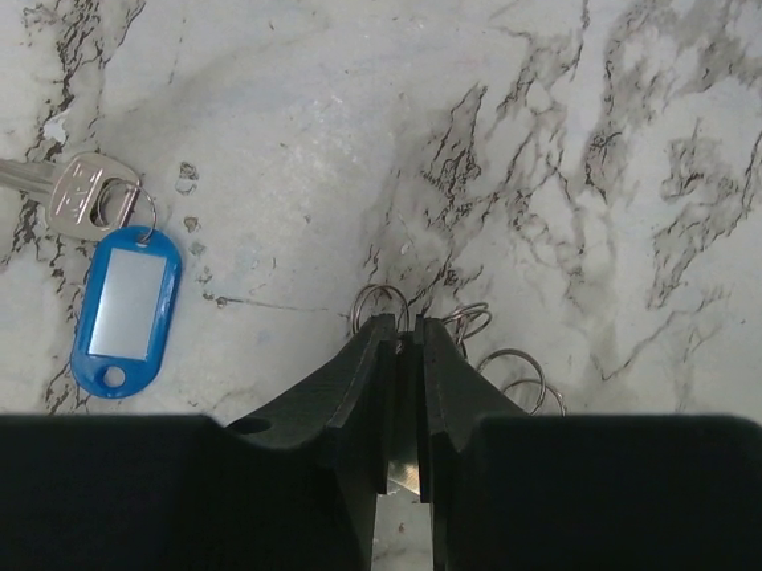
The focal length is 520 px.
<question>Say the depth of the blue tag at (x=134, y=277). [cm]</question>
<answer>14.4 cm, roughly.</answer>
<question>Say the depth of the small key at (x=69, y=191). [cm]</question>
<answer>14.4 cm, roughly.</answer>
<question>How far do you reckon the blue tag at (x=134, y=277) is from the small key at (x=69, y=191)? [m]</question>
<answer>Around 0.030 m.</answer>
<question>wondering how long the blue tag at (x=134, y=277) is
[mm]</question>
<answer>48 mm or so.</answer>
